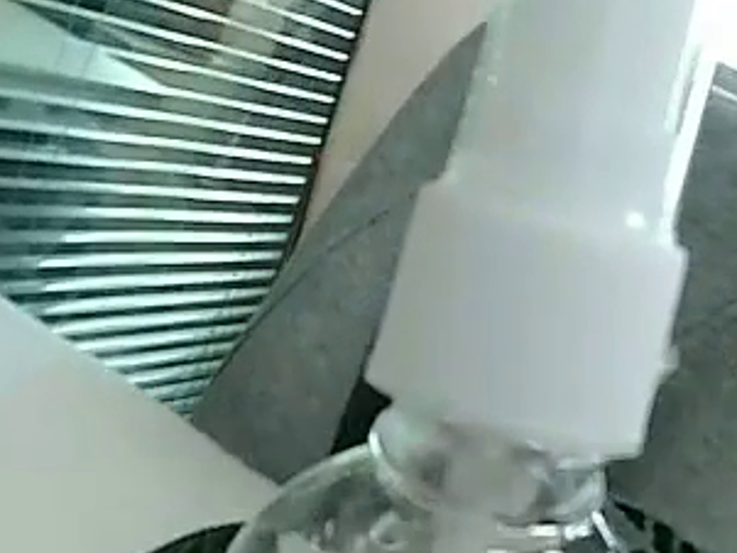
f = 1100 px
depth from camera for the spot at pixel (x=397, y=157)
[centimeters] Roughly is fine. I'd estimate 45 centimeters.
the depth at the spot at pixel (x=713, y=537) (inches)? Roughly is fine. Maybe 14 inches.
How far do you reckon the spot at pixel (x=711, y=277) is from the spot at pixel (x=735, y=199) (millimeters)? Approximately 26 millimeters.
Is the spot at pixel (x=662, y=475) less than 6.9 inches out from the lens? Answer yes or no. No
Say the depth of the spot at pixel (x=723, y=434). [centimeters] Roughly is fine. 35 centimeters or so.
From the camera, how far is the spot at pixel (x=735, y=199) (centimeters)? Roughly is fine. Approximately 35 centimeters.
